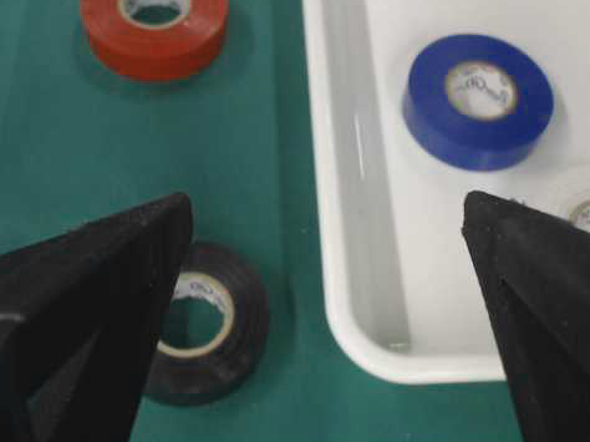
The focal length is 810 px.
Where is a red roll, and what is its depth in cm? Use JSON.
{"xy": [145, 50], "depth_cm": 38.5}
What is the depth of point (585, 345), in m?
0.097
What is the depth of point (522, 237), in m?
0.121
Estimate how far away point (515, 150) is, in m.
0.381
